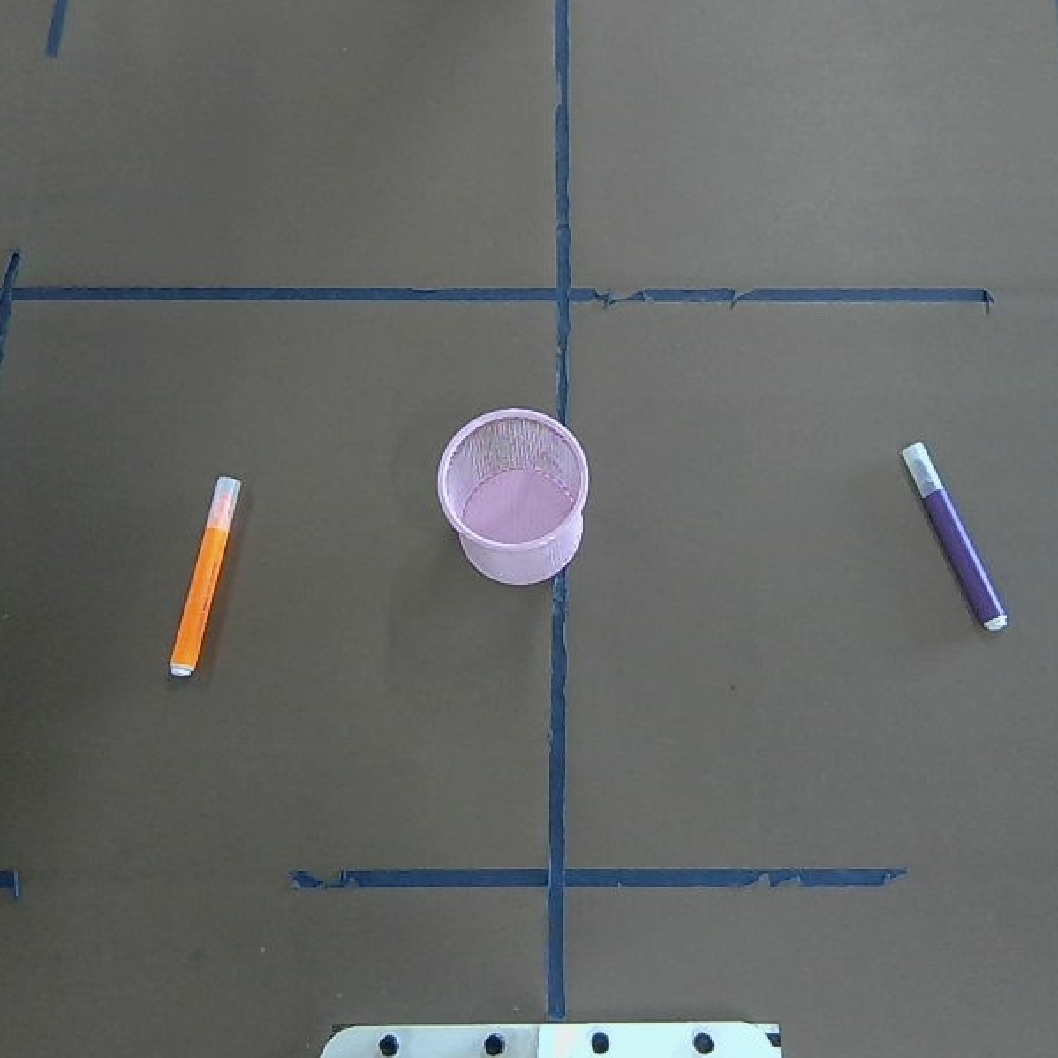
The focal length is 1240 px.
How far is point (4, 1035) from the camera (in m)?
0.72
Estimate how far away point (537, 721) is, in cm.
78.9
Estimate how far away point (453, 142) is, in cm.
94.2
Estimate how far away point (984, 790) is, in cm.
77.9
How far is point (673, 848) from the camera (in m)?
0.76
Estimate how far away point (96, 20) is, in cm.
97.4
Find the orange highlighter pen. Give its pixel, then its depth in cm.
(196, 610), 80.4 cm
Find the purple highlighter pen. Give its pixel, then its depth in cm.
(952, 536), 82.7 cm
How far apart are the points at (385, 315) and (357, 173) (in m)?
0.12
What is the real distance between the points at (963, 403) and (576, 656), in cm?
32.5
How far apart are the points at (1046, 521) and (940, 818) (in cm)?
21.6
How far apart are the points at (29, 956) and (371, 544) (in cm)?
31.7
